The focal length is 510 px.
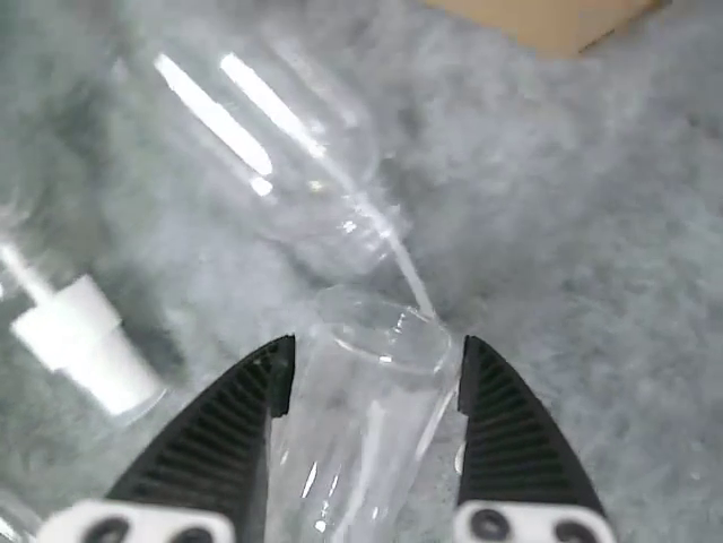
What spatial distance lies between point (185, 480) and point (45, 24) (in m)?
0.14

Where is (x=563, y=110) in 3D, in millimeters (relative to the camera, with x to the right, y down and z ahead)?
(55, -47, 148)

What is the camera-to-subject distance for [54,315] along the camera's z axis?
141 millimetres

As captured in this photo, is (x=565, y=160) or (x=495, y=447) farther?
(x=565, y=160)

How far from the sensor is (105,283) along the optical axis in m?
0.16

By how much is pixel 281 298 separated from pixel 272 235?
2.0 centimetres

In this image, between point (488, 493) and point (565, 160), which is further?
point (565, 160)

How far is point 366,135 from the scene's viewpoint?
15.1 centimetres

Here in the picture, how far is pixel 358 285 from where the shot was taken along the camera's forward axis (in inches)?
6.25

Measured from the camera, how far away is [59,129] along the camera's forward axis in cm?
15.2

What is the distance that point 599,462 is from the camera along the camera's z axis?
0.17 metres

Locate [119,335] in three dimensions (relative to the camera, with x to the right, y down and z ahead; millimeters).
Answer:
(-76, 19, 153)

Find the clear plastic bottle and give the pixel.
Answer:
(362, 442)

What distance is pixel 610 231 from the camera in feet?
0.51

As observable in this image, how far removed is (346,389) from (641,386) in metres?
0.09

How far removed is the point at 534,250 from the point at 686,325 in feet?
0.17

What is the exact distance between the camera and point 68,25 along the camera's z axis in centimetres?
14.7
